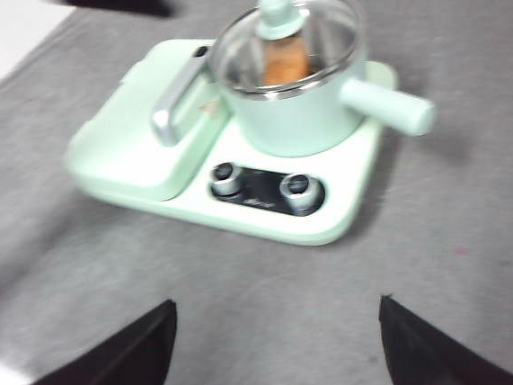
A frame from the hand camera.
I can touch the lid @ (247, 36) with my fingertips by moving 3 cm left, 9 cm up and 36 cm forward.
